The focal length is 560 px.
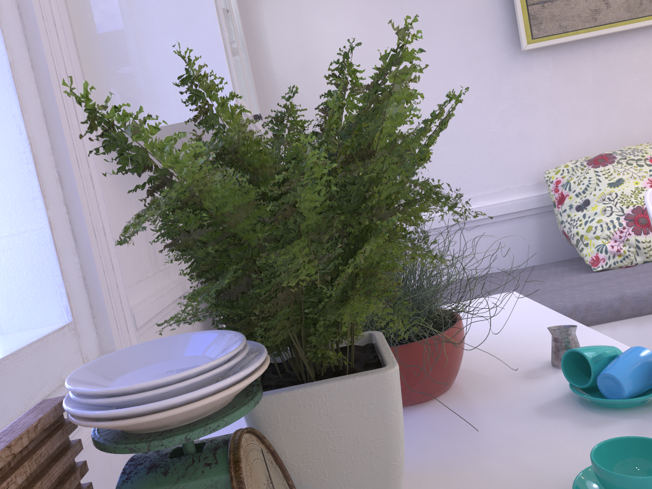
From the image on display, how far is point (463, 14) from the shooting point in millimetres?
2442

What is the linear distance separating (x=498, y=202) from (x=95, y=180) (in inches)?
67.8

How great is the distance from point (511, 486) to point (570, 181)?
1.93 m

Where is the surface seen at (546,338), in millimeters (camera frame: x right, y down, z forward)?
(420, 179, 1076)

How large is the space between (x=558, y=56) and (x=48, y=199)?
216 centimetres

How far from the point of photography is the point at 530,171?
251 cm

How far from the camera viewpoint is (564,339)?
2.99 ft

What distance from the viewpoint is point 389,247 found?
0.51 metres

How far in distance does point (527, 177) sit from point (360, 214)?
221 cm

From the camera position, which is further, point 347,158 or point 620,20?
point 620,20

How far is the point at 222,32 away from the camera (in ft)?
4.99

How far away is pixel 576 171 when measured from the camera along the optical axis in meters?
2.30

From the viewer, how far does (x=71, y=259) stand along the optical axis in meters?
1.31

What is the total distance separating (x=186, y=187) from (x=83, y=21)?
127cm

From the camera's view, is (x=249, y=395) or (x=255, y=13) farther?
(x=255, y=13)

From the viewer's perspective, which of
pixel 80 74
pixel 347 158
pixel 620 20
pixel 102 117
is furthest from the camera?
pixel 620 20

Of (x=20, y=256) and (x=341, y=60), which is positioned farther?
(x=341, y=60)

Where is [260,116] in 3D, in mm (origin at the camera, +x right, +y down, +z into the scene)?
(-223, -432, 1909)

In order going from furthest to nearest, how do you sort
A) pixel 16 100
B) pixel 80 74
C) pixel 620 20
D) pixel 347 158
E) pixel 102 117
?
pixel 620 20
pixel 80 74
pixel 16 100
pixel 347 158
pixel 102 117

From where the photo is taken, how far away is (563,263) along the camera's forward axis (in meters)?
2.36

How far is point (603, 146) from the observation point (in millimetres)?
2507

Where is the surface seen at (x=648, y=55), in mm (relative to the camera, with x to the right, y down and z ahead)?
(1414, -830, 2475)

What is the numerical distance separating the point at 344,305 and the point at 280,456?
0.16 m
